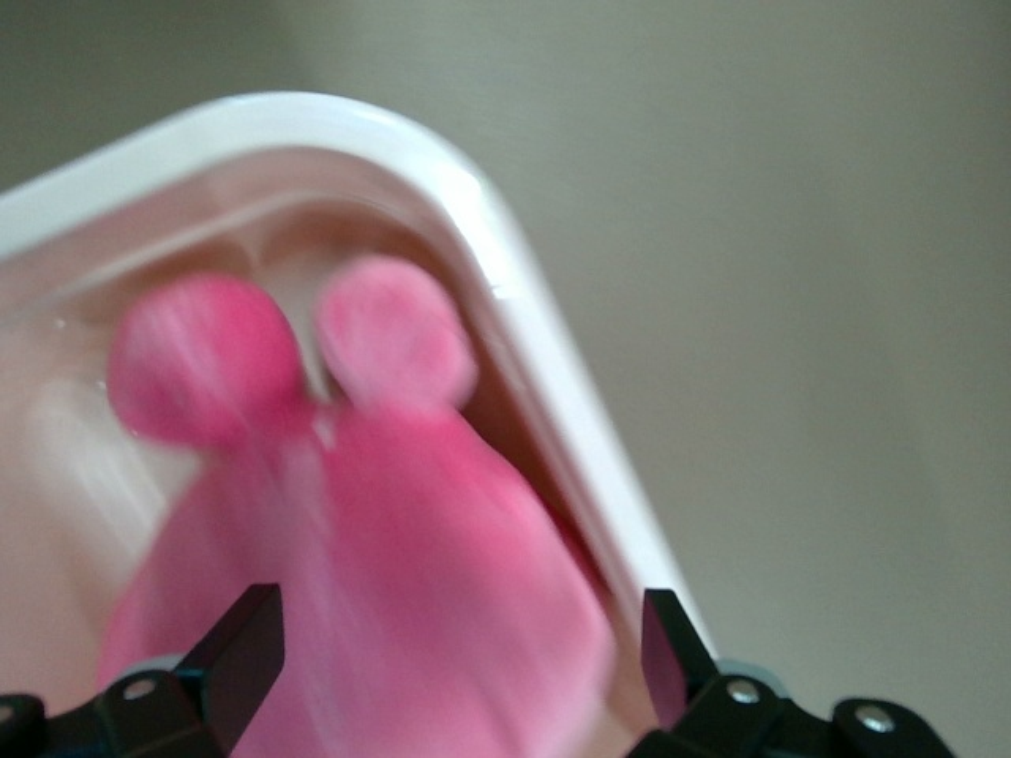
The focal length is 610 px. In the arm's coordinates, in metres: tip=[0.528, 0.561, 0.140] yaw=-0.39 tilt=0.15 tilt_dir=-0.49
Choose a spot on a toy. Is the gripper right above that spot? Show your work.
Toy: at (447, 632)
Where the gripper would land: (459, 553)
Gap right in the image ≈ -0.004 m
Gap up in the image ≈ -0.023 m
Image right, in the arm's axes = (cos(yaw), sin(yaw)) = (cos(-0.39), sin(-0.39)) = (0.925, -0.380)
Image up, in the arm's axes = (-sin(yaw), cos(yaw)) = (0.380, 0.925)
Move = gap right × image right + gap up × image up = -0.004 × (0.925, -0.380) + (-0.023) × (0.380, 0.925) = (-0.012, -0.020) m
Target = tip + move = (0.528, 0.561) + (-0.012, -0.020) = (0.516, 0.541) m
Distance to move = √((-0.012)² + (-0.020)²) = 0.023 m
Lined up (within 0.02 m)? 0.023 ≥ 0.02, so no
